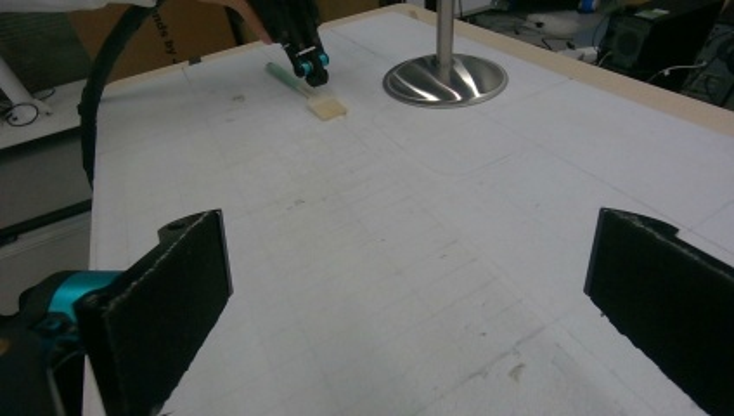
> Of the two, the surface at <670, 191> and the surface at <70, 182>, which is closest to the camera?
the surface at <670, 191>
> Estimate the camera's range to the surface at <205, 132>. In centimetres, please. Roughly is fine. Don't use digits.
forty-two centimetres
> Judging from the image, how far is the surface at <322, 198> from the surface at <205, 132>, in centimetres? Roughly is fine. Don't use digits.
nineteen centimetres
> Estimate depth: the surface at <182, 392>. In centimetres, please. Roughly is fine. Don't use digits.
twenty centimetres
